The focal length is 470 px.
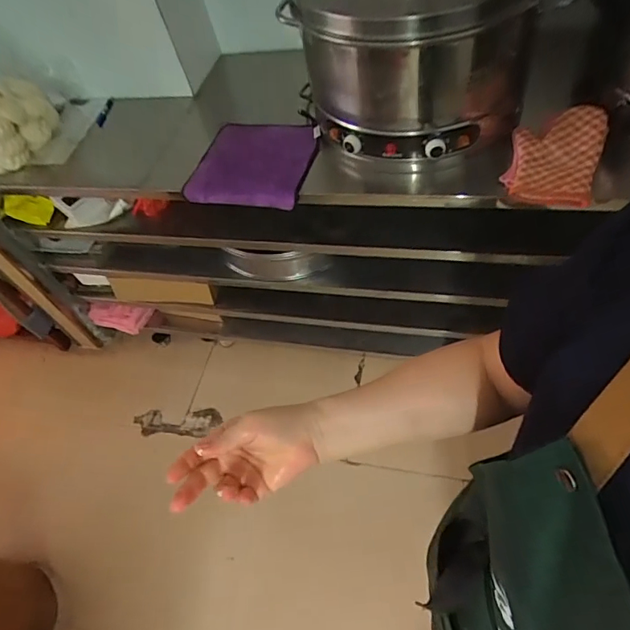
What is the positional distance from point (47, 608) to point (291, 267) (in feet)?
3.825

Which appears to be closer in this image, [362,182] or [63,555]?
[362,182]

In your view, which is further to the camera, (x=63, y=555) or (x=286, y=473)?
(x=63, y=555)

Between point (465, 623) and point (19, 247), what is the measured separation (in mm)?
1587

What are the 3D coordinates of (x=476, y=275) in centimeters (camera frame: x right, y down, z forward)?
(40.1, -9.8, 115.2)

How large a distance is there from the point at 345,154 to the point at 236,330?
2.783ft

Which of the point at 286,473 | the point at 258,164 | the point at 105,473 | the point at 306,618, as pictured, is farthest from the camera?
the point at 105,473

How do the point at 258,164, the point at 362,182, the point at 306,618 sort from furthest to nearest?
the point at 306,618, the point at 258,164, the point at 362,182

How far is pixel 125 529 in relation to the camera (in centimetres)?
149.1

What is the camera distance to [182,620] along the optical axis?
132.9 centimetres

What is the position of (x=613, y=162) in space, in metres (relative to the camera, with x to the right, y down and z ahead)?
(0.613, -0.313, 0.956)

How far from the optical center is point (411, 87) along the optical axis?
863 millimetres

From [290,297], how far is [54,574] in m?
1.110

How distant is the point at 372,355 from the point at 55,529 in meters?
1.181

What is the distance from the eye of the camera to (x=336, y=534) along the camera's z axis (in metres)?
1.463

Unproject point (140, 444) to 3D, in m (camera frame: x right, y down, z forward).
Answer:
(-0.619, 0.460, 1.650)

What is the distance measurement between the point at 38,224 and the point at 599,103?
1482 mm

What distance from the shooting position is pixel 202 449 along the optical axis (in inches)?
15.95

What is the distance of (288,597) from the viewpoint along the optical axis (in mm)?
1383

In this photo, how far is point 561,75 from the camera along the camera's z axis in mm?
959

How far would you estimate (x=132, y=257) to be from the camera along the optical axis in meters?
1.428

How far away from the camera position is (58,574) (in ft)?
4.669

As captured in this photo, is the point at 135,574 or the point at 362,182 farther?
the point at 135,574
